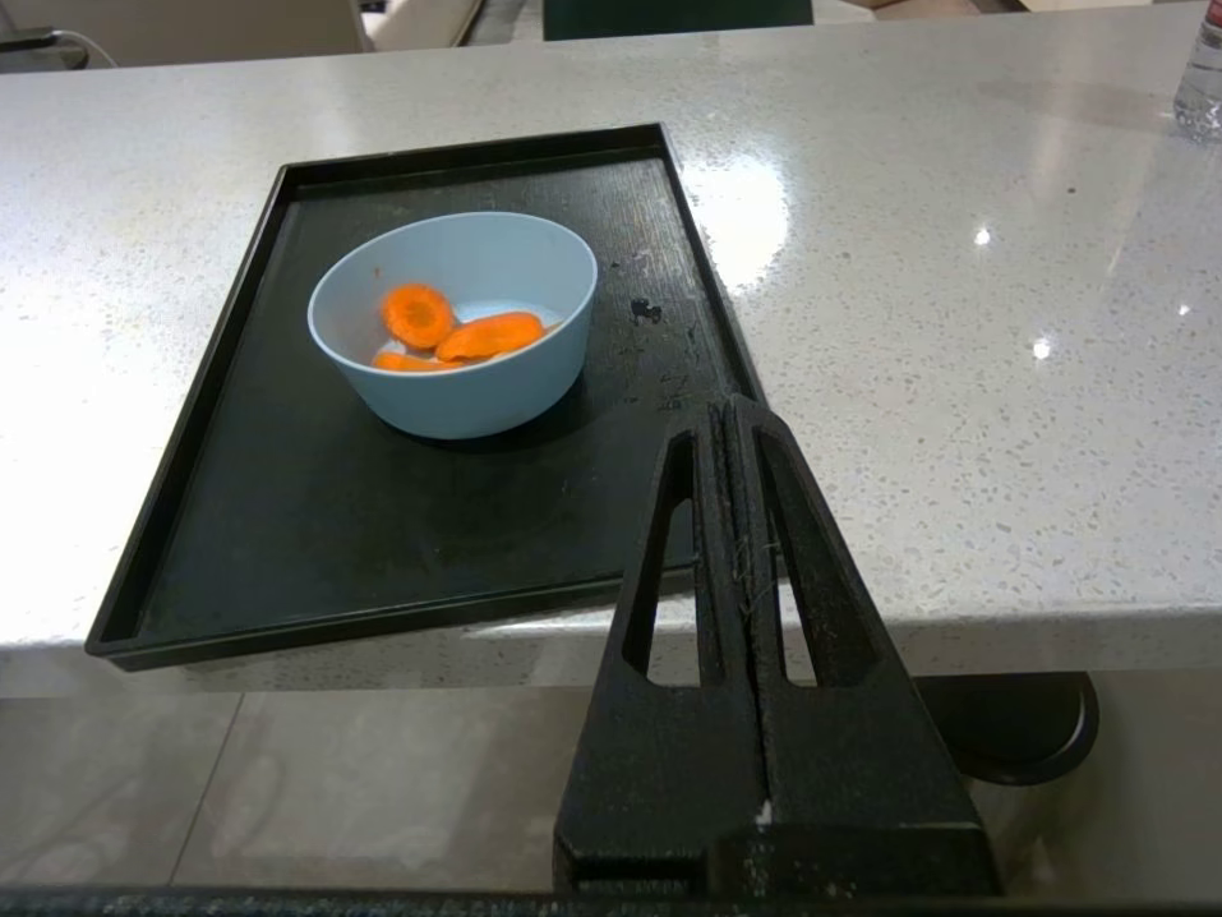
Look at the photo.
how wide the light-blue bowl at (503,261) is?
10.9 centimeters.

please estimate depth for the light-blue bowl at (503,261)
38.9 centimeters.

